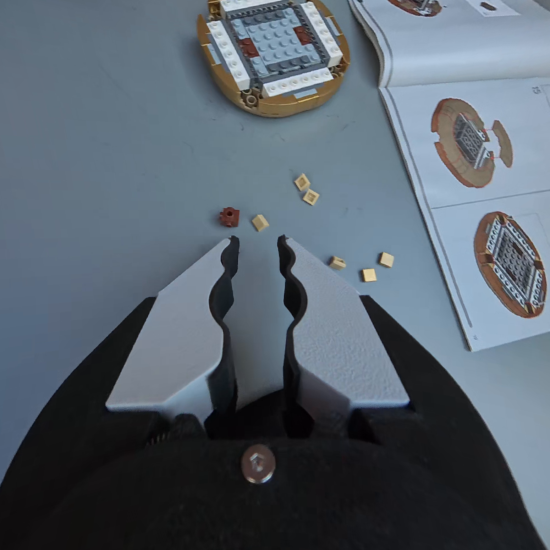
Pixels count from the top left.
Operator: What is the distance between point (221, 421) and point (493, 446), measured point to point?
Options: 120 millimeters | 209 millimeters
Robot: 120 millimeters
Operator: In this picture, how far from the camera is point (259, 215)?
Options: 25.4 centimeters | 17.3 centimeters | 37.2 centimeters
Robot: 17.3 centimeters
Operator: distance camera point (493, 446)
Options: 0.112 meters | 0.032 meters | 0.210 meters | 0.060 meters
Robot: 0.060 meters
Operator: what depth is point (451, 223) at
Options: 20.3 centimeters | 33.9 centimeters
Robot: 20.3 centimeters
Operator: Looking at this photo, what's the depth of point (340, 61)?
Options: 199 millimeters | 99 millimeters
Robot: 199 millimeters
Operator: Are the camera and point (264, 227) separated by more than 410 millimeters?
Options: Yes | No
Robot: No
